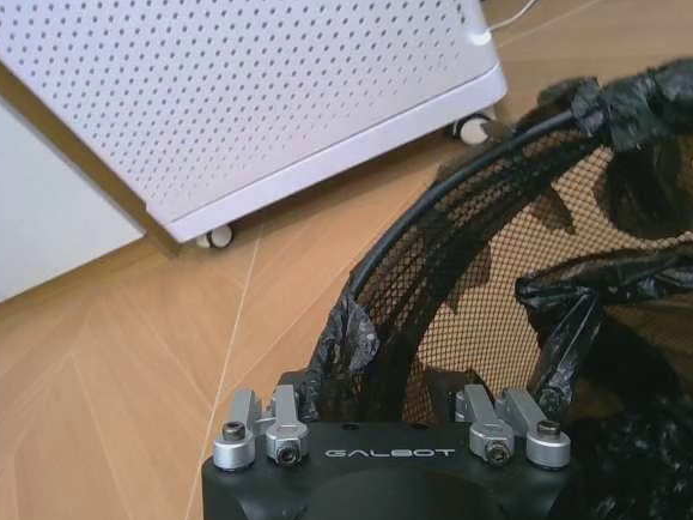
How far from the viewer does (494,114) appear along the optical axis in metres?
0.678

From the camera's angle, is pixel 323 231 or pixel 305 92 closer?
pixel 305 92

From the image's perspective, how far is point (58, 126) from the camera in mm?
714

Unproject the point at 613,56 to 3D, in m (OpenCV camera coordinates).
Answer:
(0.371, -0.282, 0.655)

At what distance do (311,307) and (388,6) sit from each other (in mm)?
371

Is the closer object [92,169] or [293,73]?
[293,73]

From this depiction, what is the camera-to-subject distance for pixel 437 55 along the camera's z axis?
0.582m

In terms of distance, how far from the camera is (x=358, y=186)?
0.751 metres

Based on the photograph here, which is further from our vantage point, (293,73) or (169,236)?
(169,236)

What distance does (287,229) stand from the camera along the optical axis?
769 mm

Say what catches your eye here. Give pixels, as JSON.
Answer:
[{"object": "trash bin", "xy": [469, 255]}]

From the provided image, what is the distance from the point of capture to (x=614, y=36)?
684 mm

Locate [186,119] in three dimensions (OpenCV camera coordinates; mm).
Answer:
(-218, -190, 646)

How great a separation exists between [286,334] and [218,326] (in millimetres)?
137

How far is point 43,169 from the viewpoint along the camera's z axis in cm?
75.3

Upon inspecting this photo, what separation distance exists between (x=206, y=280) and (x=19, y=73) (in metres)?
0.373

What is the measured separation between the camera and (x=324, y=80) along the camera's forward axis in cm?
60.5

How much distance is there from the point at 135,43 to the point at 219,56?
0.100m
